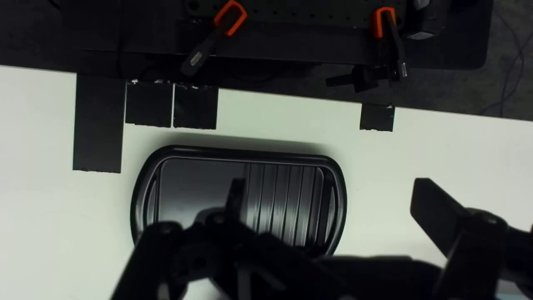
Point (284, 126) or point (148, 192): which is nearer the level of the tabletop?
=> Of point (284, 126) and point (148, 192), point (284, 126) is lower.
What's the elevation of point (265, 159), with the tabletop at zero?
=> Relative to the tabletop, the height of point (265, 159) is 2.0 cm.
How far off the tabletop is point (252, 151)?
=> Measured up from the tabletop, point (252, 151) is at 1.8 cm.
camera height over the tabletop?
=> The lens's height over the tabletop is 38.2 cm.
